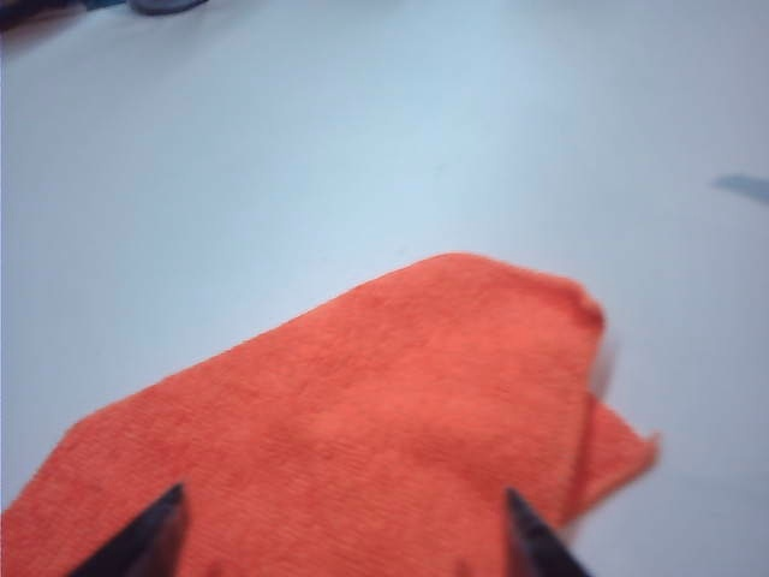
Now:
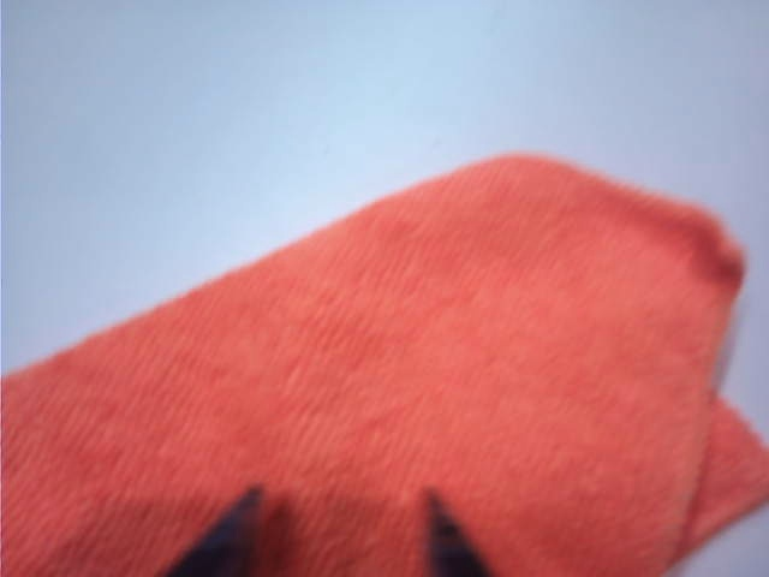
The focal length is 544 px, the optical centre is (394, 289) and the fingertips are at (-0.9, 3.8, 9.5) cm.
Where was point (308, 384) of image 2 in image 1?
[314, 397]
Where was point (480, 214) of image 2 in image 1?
[427, 290]
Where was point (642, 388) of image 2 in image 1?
[541, 391]
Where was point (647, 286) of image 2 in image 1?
[542, 330]
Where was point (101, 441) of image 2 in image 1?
[175, 438]
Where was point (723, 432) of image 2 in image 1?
[606, 425]
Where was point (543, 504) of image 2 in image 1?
[479, 462]
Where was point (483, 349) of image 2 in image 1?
[435, 371]
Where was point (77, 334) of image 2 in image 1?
[158, 376]
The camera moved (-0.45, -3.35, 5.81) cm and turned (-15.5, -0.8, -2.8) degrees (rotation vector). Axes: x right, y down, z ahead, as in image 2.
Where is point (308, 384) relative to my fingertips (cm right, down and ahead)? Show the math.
Match in image 1: (314, 397)
Lens distortion: small
With the camera's turn undone = (314, 397) rotated by (15.5, 0.8, 2.8) degrees = (321, 245)
Shift in y = 245 − 384 = -139 px
Pixels from centre = 245 − 289 = -44 px
Depth = (focal length × move down − pixels from centre × move ahead) / shift = (544 × (-3.35) − (-44) × 5.81) / (-139) = (-1822.4 − (-255.64)) / (-139) = -1566.76 / (-139) = 11.3 cm
Right of the camera = (x − centre x) × depth / focal length = (308 − 394) × 11.3 / 544 = -1.8 cm
Down from the camera = (y − centre y) × depth / focal length = (384 − 289) × 11.3 / 544 = 2.0 cm
Offset = (right, down, depth) − fingertips = (-1.8, 2.0, 11.3) − (-0.9, 3.8, 9.5) = (-0.9, -1.8, 1.8) cm
If I closed now, would that point be between the fingertips? no
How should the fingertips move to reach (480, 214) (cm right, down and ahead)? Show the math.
Match in image 1: (427, 290)
Lens distortion: small
With the camera's turn undone = (427, 290) rotated by (15.5, 0.8, 2.8) degrees = (440, 141)
Shift in y = 141 − 214 = -73 px
Pixels from centre = 141 − 289 = -148 px
Depth = (focal length × move down − pixels from centre × move ahead) / shift = (544 × (-3.35) − (-148) × 5.81) / (-73) = (-1822.4 − (-859.88)) / (-73) = -962.52 / (-73) = 13.2 cm
Right of the camera = (x − centre x) × depth / focal length = (480 − 394) × 13.2 / 544 = 2.1 cm
Down from the camera = (y − centre y) × depth / focal length = (214 − 289) × 13.2 / 544 = -1.8 cm
Offset = (right, down, depth) − fingertips = (2.1, -1.8, 13.2) − (-0.9, 3.8, 9.5) = (3.0, -5.6, 3.7) cm
If I closed now, would that point be between the fingertips? no
